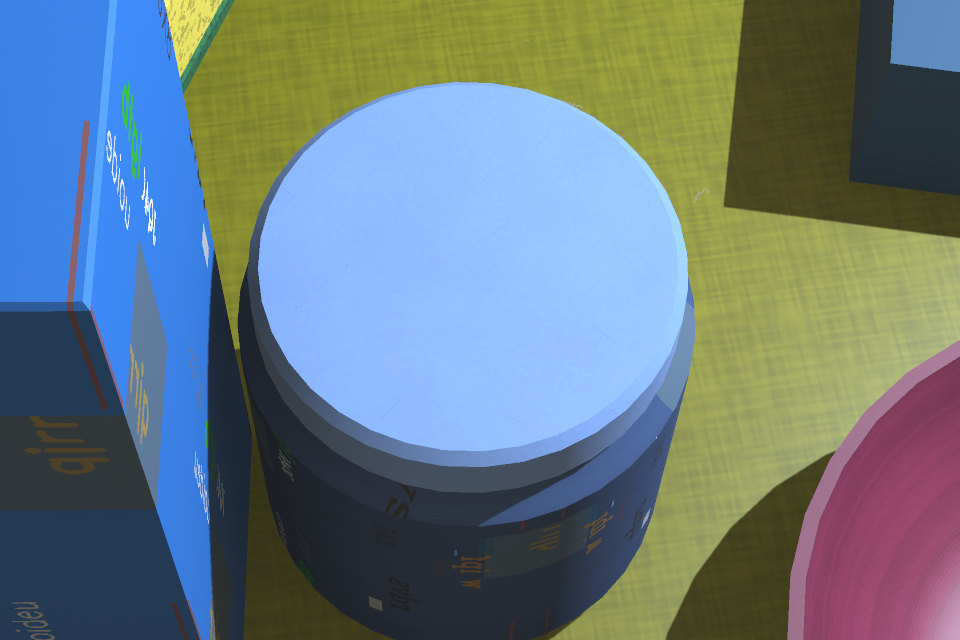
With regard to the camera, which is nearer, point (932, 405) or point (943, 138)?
point (932, 405)

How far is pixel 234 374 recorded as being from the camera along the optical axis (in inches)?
15.29

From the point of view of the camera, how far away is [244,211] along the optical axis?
0.45 m

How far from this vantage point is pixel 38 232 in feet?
0.75

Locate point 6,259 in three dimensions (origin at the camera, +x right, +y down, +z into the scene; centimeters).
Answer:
(-5.5, -0.7, 22.7)

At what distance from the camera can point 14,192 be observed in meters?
0.23

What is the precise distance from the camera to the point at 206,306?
0.34 m

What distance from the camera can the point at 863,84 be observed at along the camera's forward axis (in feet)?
1.50

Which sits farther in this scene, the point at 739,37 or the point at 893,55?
the point at 739,37

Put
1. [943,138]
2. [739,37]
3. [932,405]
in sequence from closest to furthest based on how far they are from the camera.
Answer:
[932,405], [943,138], [739,37]

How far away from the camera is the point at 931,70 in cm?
41.8

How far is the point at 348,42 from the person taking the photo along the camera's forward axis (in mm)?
476

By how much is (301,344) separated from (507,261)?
39 millimetres

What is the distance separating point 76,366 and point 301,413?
100 mm

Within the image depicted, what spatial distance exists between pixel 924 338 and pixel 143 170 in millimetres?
229

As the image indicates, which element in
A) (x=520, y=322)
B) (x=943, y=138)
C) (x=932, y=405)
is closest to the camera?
(x=520, y=322)

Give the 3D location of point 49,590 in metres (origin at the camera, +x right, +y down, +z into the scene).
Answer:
(-0.067, 0.042, 0.307)

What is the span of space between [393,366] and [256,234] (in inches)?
1.41

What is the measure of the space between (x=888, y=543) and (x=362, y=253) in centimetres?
13.4

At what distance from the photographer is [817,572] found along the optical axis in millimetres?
381

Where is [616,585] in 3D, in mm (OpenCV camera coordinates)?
(29, 56, 413)

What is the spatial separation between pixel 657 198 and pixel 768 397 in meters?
0.10

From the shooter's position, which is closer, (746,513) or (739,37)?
(746,513)
